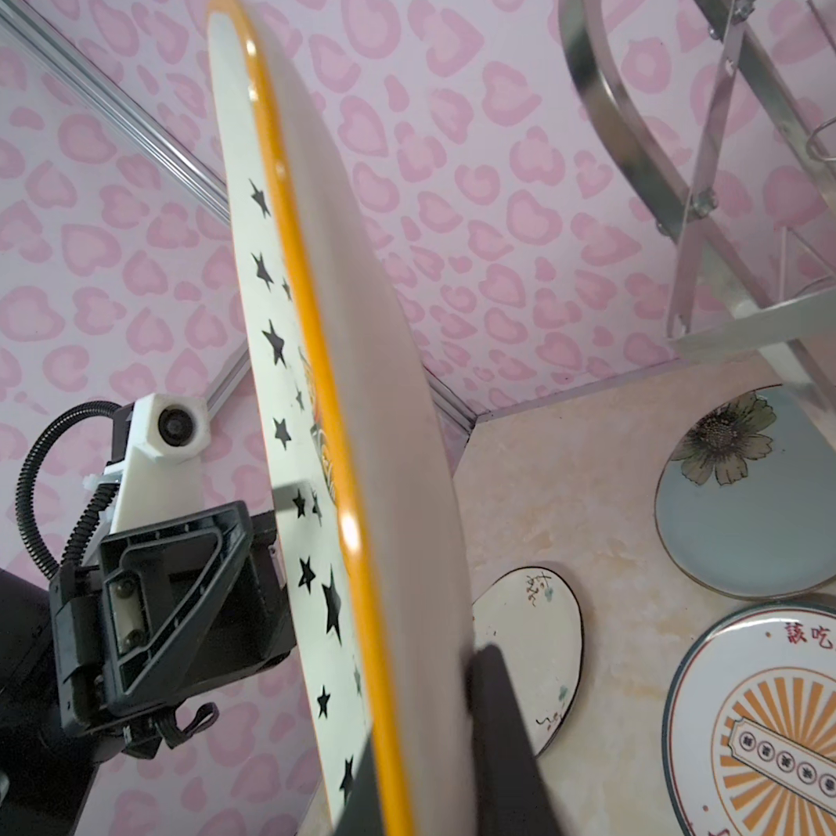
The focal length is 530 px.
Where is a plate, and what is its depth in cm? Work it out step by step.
Pixel: (528, 617)
Endpoints: (501, 577), (571, 705)
Apparent span = sqrt((571 - 501)^2 + (705 - 577)^2) = 146 px
Actual span: about 15.9 cm
Depth = focal length * actual span / apparent span = 530 * 15.9 / 146 = 57.7 cm
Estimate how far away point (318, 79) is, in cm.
62.3
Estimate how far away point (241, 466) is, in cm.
80.2
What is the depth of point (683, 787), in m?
0.371
